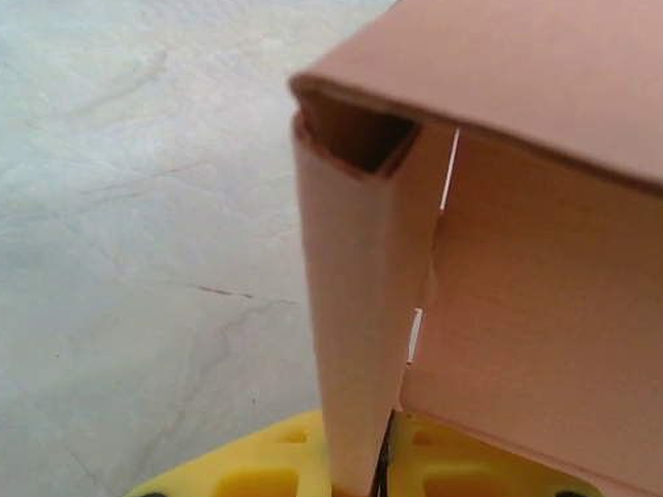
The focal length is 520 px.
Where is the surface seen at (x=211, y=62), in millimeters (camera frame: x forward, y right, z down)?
(249, -57, -89)

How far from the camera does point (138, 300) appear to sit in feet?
0.545

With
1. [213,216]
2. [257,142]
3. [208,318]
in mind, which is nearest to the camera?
[208,318]

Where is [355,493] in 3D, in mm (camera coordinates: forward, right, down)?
(66, 3, 31)

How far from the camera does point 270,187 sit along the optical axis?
20.4 centimetres

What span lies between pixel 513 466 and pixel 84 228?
6.33 inches

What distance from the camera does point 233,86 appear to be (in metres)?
0.241

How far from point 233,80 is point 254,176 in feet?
0.209

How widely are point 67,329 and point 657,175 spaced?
16.1cm

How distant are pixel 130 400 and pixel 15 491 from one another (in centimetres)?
3.2

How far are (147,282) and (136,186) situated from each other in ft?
0.145

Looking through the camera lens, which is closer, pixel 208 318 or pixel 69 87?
pixel 208 318

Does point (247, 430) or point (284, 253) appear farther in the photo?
point (284, 253)

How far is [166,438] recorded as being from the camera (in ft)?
0.464

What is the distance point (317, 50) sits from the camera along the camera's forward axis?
0.883 ft

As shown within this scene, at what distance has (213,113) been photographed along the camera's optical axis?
227 mm

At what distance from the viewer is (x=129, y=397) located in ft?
0.482

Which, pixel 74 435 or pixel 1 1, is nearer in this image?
pixel 74 435

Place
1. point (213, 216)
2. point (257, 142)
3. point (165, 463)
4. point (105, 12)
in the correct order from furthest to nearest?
point (105, 12) > point (257, 142) > point (213, 216) > point (165, 463)

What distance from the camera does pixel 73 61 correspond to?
0.236 metres

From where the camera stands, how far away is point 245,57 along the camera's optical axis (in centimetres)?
25.6

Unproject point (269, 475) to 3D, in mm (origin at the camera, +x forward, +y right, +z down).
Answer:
(70, -8, 31)
